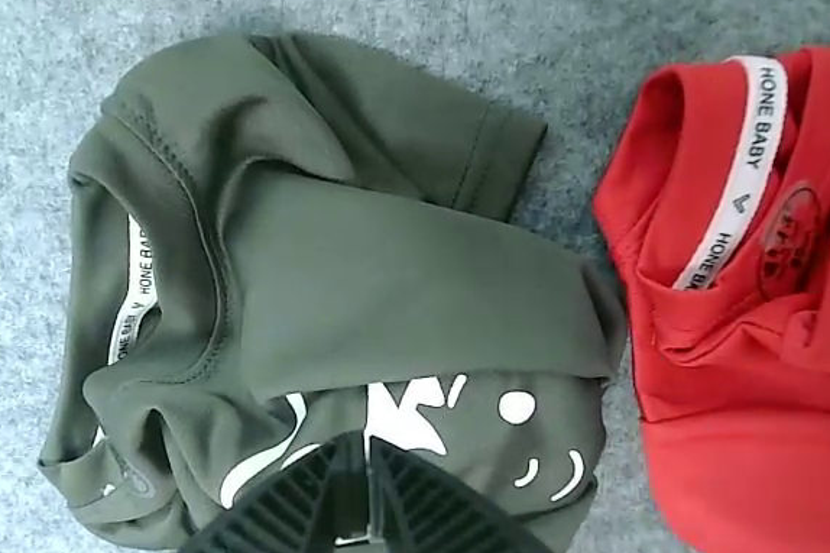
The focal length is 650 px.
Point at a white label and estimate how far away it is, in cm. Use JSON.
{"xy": [768, 80], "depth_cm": 17.3}
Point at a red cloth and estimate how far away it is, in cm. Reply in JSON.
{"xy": [751, 359], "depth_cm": 19.0}
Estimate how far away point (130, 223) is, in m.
0.186
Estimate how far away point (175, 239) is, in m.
0.193
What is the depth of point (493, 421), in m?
0.180
